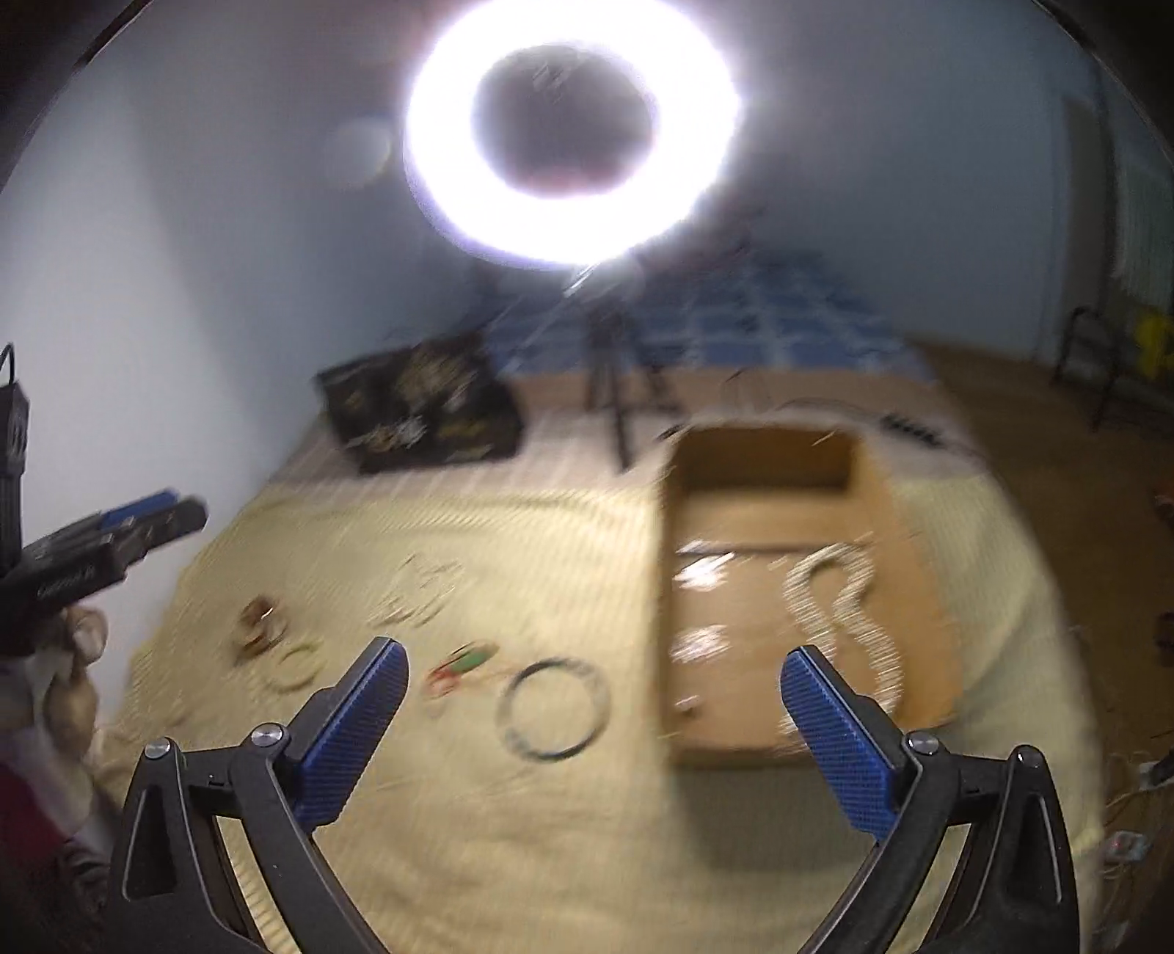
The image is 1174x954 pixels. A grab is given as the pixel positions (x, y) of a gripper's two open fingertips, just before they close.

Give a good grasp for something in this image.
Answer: [[241, 660], [286, 600]]

